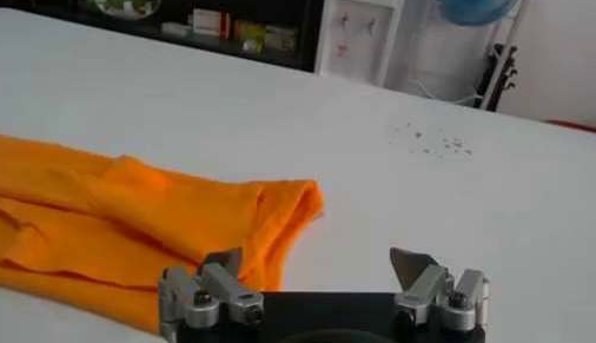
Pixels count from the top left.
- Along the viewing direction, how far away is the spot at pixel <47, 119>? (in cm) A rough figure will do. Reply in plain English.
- Seen from the camera, the spot at pixel <47, 119> lies at a depth of 46 cm.
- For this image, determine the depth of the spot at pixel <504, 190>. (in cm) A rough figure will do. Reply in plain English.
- The spot at pixel <504, 190> is at a depth of 46 cm.
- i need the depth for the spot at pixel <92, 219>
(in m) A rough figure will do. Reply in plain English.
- From the viewpoint of this photo, the spot at pixel <92, 219> is 0.33 m away.
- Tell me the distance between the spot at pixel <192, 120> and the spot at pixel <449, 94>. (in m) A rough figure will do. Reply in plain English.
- A straight line from the spot at pixel <192, 120> to the spot at pixel <449, 94> would be 1.72 m long.
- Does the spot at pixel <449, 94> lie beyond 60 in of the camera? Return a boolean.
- true
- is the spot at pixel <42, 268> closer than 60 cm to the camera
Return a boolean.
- true
